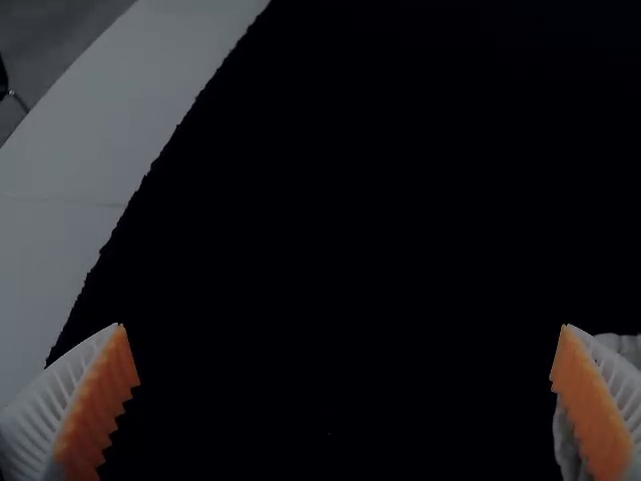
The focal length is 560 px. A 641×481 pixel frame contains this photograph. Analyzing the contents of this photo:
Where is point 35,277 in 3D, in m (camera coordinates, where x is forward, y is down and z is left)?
(0.300, 0.017, 0.202)

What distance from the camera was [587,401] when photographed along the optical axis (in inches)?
4.09

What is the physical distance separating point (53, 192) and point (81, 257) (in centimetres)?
8.0

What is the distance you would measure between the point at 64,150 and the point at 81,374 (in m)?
0.348

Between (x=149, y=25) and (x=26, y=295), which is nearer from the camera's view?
(x=26, y=295)

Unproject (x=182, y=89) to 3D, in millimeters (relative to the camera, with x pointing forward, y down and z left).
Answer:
(426, -134, 139)

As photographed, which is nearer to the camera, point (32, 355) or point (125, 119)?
point (32, 355)

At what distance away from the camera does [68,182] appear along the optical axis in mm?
357

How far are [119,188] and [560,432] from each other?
0.310 meters

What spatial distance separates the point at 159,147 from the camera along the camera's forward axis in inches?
14.77

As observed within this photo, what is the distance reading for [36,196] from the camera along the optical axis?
35.0 cm

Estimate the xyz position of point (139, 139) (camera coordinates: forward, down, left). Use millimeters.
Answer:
(384, -84, 159)

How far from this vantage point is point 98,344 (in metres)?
0.112

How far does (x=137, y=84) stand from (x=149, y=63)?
38mm

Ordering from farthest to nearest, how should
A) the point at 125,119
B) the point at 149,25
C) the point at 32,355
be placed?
the point at 149,25 > the point at 125,119 > the point at 32,355

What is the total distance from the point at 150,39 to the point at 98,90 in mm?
97

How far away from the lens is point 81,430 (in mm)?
92

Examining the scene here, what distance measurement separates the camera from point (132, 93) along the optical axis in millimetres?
430

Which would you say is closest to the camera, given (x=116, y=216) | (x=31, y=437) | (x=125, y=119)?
(x=31, y=437)

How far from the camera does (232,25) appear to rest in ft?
1.652

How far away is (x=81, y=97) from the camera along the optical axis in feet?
1.433

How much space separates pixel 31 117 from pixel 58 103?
32 mm
